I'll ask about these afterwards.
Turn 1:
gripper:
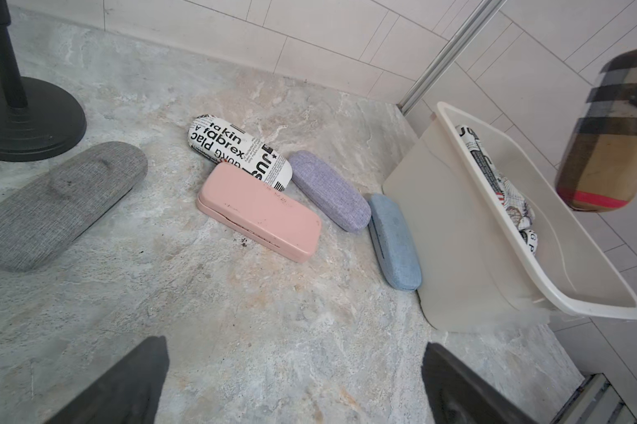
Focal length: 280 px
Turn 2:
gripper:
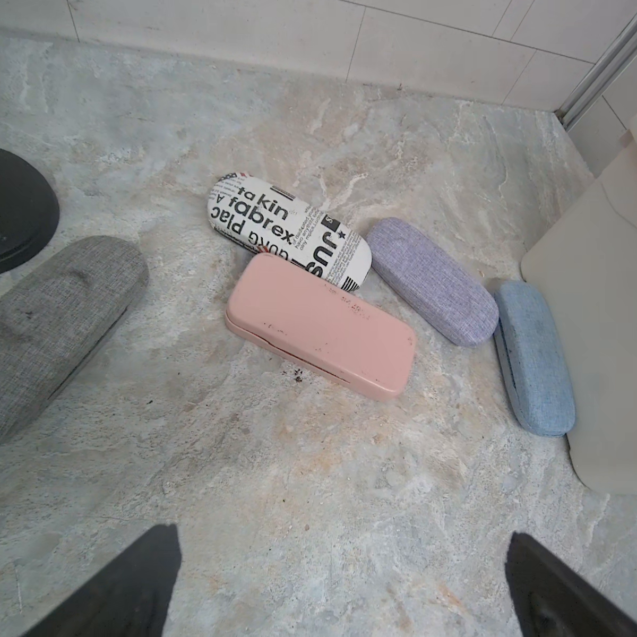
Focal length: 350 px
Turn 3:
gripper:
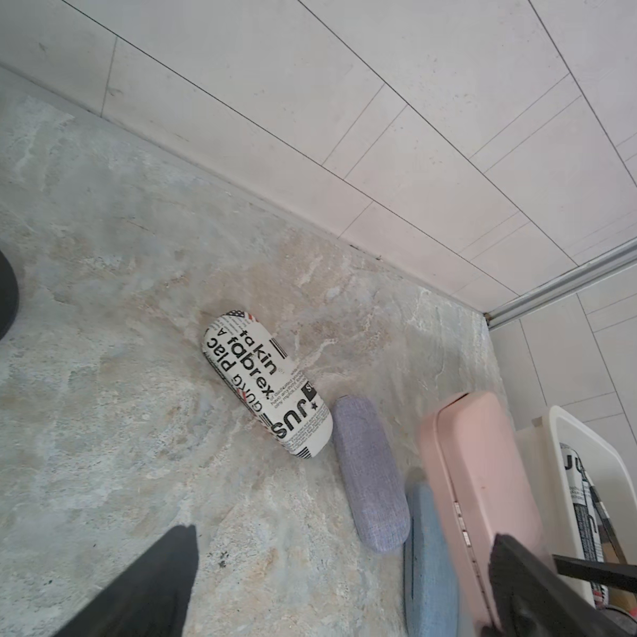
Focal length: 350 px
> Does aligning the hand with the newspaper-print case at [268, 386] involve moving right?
no
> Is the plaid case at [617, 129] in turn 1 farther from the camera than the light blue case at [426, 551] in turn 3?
no
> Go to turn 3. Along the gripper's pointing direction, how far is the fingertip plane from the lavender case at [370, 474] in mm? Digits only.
211
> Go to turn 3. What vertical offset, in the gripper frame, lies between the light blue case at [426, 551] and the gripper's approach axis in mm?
down 292
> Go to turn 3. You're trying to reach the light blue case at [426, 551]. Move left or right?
right
